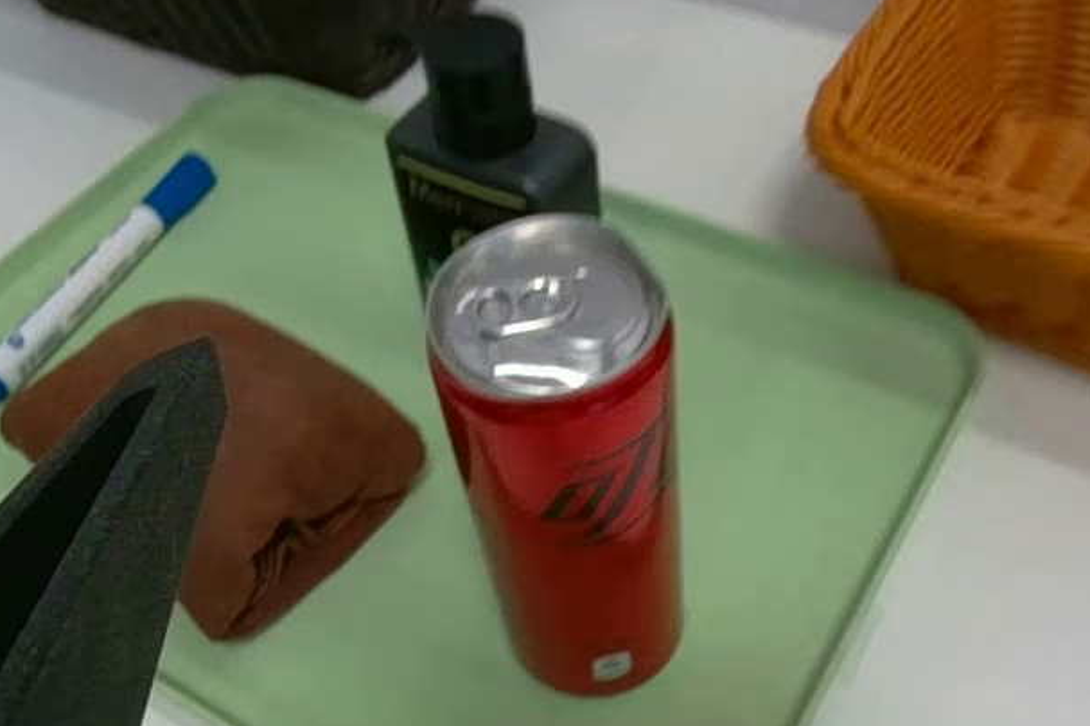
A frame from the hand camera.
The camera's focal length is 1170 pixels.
Input: For a two-finger grasp, how wide is the red can in mm? Digits only.
Output: 51
Input: ok so the red can and the brown towel, which one is further away from the camera in this shot
Output: brown towel
